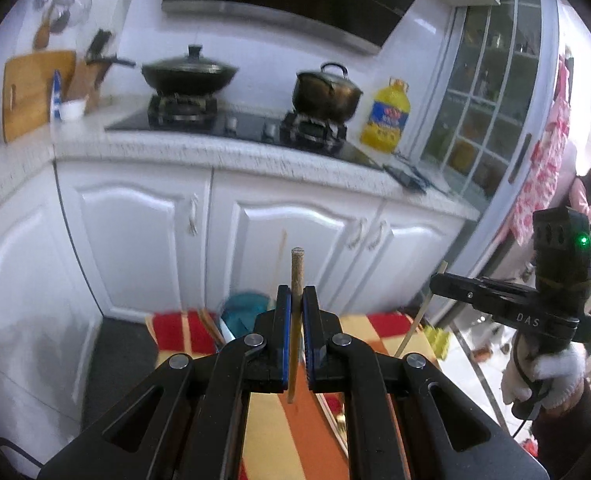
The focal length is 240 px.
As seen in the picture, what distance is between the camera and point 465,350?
1123mm

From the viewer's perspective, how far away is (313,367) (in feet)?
0.227

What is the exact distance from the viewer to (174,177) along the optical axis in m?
0.470

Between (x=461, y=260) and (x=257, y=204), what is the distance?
0.821m

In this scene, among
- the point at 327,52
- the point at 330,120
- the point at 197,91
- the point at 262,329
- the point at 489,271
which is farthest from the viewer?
the point at 489,271

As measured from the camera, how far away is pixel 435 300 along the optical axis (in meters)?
0.924

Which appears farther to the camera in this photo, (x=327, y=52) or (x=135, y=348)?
(x=327, y=52)

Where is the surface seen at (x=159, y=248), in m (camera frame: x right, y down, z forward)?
(-0.366, 0.024, 0.578)

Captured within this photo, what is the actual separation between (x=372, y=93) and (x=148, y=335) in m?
1.432

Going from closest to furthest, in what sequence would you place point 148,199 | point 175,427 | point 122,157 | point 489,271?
point 175,427, point 122,157, point 148,199, point 489,271

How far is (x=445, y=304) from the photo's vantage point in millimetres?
886

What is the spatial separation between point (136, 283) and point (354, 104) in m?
0.911

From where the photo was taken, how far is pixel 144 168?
1.435 ft

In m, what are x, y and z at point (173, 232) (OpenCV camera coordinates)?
(-0.310, -0.020, 0.556)

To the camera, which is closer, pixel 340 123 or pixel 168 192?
pixel 168 192

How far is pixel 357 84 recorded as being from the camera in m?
0.906

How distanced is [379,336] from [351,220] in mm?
314

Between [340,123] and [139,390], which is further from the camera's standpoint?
[340,123]

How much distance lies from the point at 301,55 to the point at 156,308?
1137mm

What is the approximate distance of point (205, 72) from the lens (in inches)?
19.92

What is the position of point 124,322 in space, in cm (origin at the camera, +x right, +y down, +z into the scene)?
(-69.4, 33.9, 75.8)

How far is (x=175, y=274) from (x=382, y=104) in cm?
101.5

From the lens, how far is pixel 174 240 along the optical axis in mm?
572
